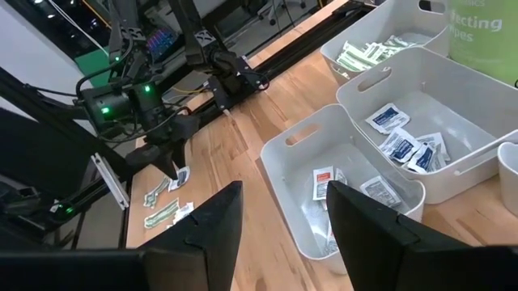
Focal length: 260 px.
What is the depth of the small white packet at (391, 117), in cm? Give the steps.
Real size ≈ 4.8 cm
Opposite edges: (376, 129), (400, 111)
Size in pixels = √((400 - 376)² + (129 - 111)²) = 30 px
Depth = focal length × real size / size in pixels = 260 × 4.8 / 30 = 41.6 cm
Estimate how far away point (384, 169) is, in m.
0.340
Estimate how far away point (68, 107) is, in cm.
56.0
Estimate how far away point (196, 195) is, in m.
0.523
